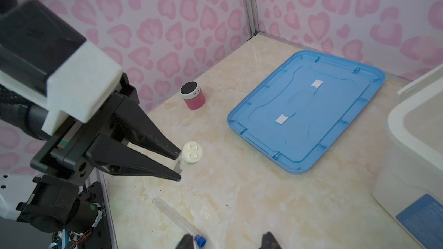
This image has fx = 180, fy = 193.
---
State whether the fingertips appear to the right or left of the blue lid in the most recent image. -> Left.
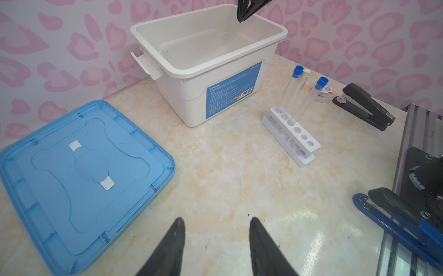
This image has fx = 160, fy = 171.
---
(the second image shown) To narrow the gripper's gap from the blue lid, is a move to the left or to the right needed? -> Left.
